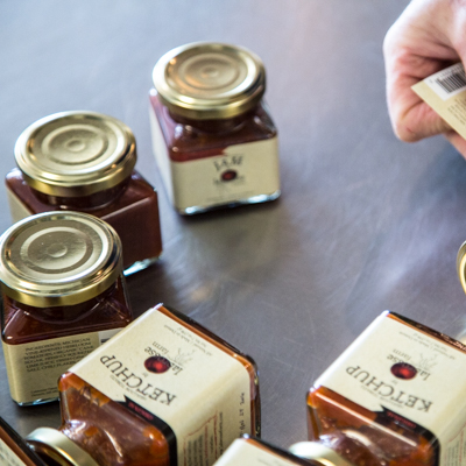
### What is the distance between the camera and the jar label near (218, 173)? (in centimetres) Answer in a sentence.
The jar label near (218, 173) is at a depth of 62.7 centimetres.

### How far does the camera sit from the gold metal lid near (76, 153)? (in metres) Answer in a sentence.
The distance between the lens and the gold metal lid near (76, 153) is 0.587 metres.

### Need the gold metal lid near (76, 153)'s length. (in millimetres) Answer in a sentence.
From one end to the other, the gold metal lid near (76, 153) is roughly 53 millimetres.

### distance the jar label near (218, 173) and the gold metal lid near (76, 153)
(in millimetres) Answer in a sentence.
The actual distance between the jar label near (218, 173) and the gold metal lid near (76, 153) is close to 72 millimetres.

